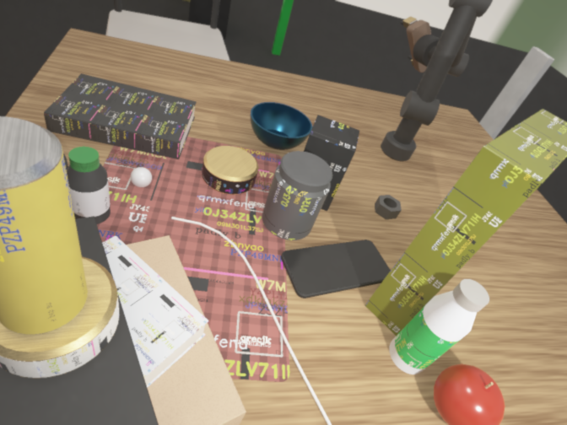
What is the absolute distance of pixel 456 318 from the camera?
367mm

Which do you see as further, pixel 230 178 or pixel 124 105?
pixel 124 105

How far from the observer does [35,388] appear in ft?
0.839

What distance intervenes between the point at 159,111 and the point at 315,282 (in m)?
0.383

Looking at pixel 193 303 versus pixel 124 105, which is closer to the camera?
pixel 193 303

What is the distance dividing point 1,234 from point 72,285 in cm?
6.8

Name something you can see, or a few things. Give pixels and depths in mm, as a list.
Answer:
- bottle [438,326]: 378 mm
- ball [141,177]: 520 mm
- phone [334,267]: 513 mm
- nut [387,211]: 619 mm

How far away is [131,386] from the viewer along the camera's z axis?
271 mm

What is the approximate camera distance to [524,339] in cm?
52.0

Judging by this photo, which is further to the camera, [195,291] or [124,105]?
[124,105]

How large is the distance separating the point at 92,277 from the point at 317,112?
0.654m

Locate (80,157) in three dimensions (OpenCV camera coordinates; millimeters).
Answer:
(-224, -61, 418)

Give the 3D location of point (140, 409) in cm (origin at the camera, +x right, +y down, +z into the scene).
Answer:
(-9.9, 13.7, 26.2)

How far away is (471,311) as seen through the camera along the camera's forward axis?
0.358 metres

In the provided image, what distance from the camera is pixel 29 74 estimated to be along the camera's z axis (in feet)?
6.044

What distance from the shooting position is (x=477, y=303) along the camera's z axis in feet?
1.153

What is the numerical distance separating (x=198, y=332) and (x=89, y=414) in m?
0.114

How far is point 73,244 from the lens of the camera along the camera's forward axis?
0.221 metres
